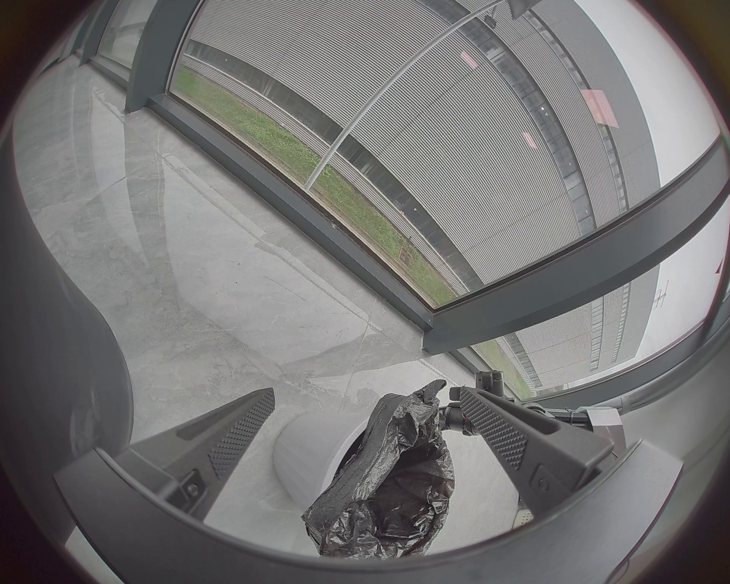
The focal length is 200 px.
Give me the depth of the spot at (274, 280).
around 0.448 meters
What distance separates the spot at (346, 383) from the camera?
around 0.465 meters
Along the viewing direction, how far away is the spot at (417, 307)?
around 0.723 meters
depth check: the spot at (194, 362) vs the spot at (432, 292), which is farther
the spot at (432, 292)
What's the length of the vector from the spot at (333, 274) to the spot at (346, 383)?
around 0.309 meters
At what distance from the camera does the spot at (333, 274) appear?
around 0.581 meters
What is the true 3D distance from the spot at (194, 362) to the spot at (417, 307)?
around 0.677 meters
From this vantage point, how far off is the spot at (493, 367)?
around 0.998 meters
